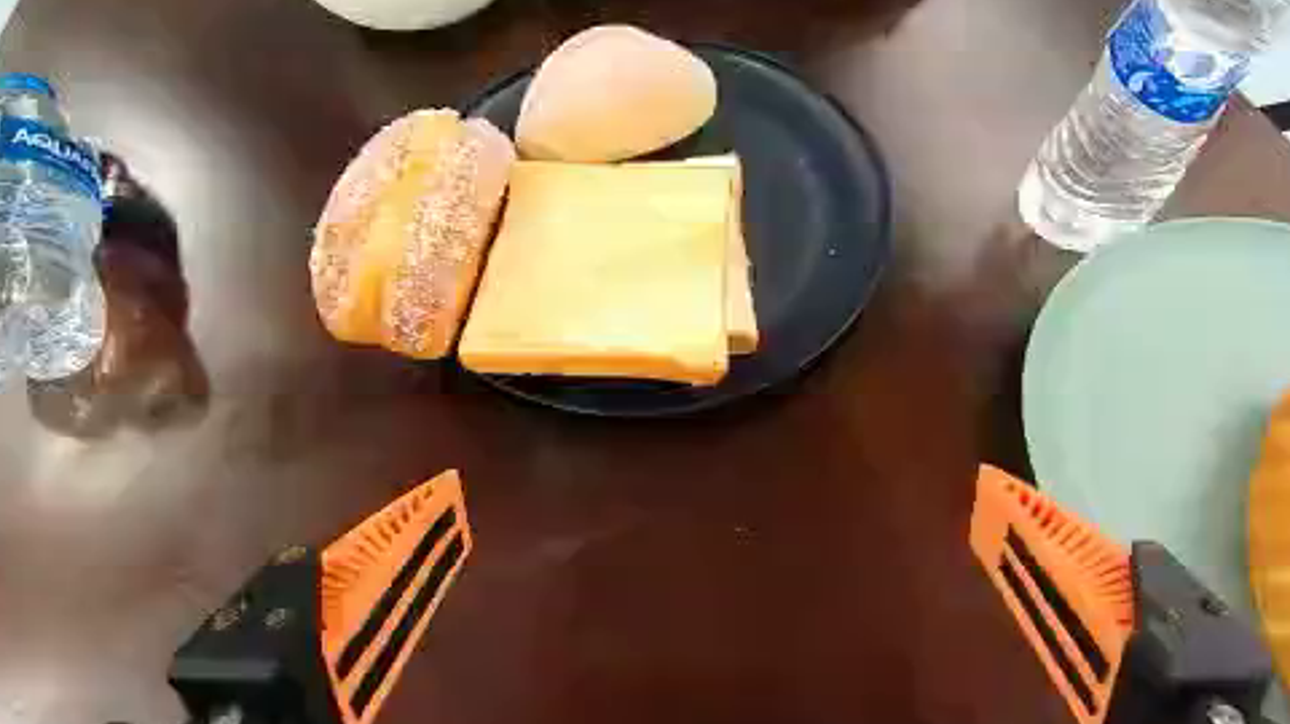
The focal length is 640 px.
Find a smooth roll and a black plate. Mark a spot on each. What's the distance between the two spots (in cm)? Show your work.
Smooth roll: at (615, 92), depth ≈ 32.5 cm
Black plate: at (846, 221), depth ≈ 33.4 cm
Difference across the image ≈ 13.5 cm
Depth difference = 33.4 − 32.5 = 0.9 cm
Total distance = √(difference across the image² + depth difference²) = √(13.5² + 0.9²) = 13.5 cm
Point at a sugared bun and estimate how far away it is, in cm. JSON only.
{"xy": [411, 231], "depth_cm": 25.3}
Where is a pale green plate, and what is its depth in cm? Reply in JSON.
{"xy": [1141, 371], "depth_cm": 28.8}
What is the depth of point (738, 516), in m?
0.263
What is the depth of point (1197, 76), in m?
0.240
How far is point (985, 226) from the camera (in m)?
0.343
